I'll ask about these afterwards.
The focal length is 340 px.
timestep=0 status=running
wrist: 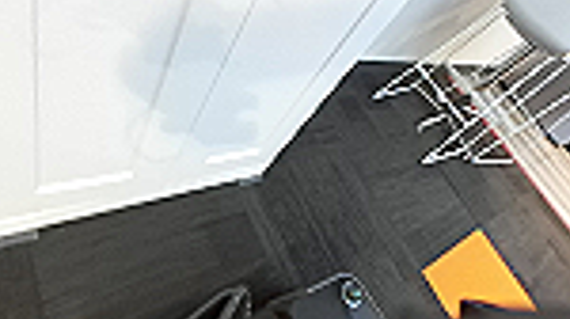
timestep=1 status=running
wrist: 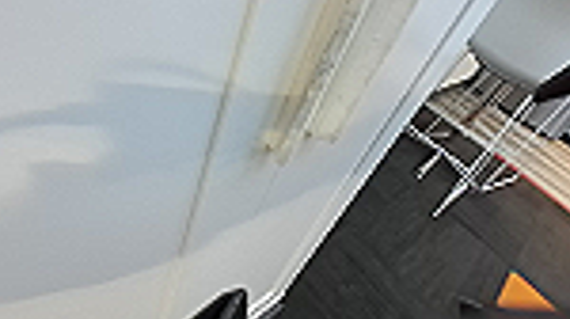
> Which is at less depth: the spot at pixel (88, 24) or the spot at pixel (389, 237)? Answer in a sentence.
The spot at pixel (88, 24) and the spot at pixel (389, 237) differ in depth, and the closer of them is the spot at pixel (88, 24).
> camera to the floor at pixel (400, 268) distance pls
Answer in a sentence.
The floor at pixel (400, 268) appears at a camera distance of 141.7 centimeters.
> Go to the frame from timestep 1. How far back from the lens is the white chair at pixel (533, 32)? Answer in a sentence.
The distance from the camera to the white chair at pixel (533, 32) comes out to 132.4 centimeters.
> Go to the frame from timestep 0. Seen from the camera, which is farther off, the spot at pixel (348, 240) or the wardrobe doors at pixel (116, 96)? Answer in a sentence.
Between the spot at pixel (348, 240) and the wardrobe doors at pixel (116, 96), the object deeper in the scene is the spot at pixel (348, 240).
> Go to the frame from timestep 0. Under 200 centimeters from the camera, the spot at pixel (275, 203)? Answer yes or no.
Yes.
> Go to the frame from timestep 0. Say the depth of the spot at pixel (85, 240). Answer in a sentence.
The camera sees the spot at pixel (85, 240) at a depth of 89.3 centimeters.
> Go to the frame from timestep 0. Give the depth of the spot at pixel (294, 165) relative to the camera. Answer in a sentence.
The camera sees the spot at pixel (294, 165) at a depth of 138.9 centimeters.
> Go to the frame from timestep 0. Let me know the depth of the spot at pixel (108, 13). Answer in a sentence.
The distance between the lens and the spot at pixel (108, 13) is 46.5 centimeters.
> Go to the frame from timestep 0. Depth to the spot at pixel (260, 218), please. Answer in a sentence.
The image puts the spot at pixel (260, 218) at a depth of 117.9 centimeters.
